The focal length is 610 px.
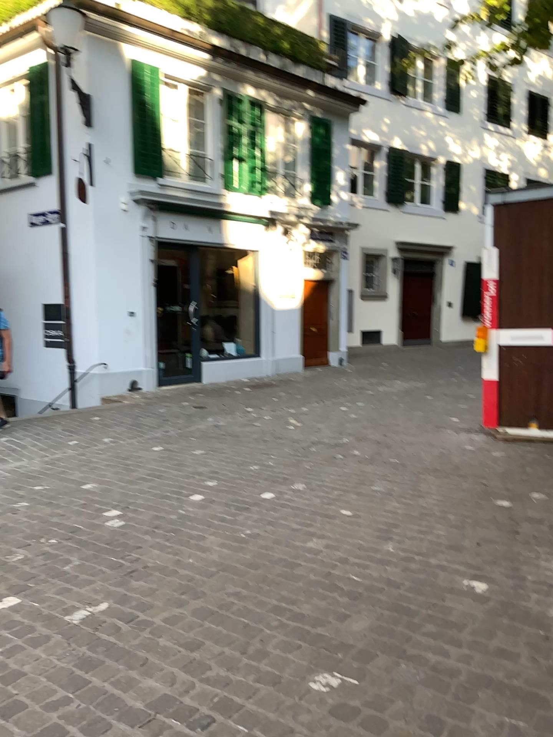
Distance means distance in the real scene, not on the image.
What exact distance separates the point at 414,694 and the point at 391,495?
2214mm

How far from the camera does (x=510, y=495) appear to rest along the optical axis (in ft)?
13.9

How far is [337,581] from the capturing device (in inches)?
116

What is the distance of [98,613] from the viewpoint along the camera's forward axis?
8.78 ft

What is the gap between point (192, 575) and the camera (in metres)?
3.06

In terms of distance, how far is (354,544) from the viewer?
11.2ft

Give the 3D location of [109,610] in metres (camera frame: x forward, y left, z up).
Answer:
(2.70, 0.73, -1.10)

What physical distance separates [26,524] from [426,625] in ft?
8.61

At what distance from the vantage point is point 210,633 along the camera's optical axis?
249 centimetres

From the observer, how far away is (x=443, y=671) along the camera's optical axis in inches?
86.9

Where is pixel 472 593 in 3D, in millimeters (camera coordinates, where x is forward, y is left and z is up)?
(2789, -895, -1058)

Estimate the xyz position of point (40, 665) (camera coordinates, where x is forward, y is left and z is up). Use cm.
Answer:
(229, 88, -114)

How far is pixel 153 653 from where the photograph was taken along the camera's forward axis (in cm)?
235

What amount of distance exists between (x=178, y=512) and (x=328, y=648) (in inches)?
74.8

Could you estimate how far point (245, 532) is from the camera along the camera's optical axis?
3.65 meters
